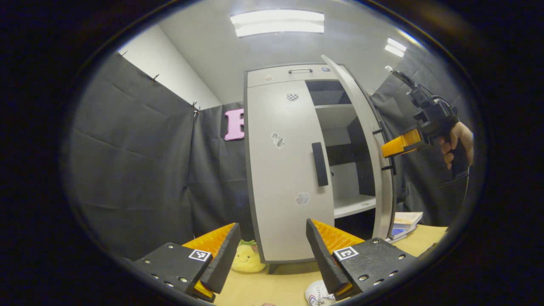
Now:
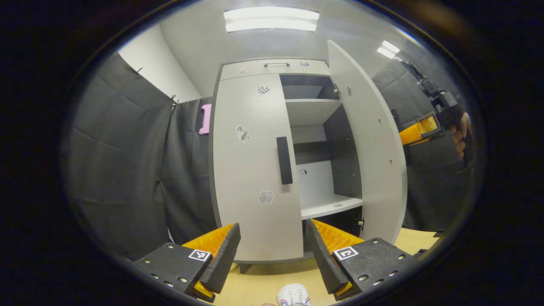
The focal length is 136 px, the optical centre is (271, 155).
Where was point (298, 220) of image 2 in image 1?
[331, 219]
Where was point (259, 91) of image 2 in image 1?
[289, 98]
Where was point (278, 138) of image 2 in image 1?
[313, 144]
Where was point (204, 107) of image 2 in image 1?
[227, 113]
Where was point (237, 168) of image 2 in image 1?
[275, 172]
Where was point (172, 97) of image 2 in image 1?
[193, 104]
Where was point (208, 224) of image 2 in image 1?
hidden
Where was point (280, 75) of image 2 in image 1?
[306, 81]
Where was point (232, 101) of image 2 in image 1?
[264, 108]
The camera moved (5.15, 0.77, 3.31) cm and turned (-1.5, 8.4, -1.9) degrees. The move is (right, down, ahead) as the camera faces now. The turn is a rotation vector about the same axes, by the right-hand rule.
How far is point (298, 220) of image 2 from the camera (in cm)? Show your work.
Match in image 1: (331, 219)
Lens distortion: too large to triangulate
Estimated depth ≈ 38.1 cm
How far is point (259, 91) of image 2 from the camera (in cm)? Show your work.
Match in image 1: (289, 98)
Lens distortion: too large to triangulate
Estimated depth ≈ 46.7 cm
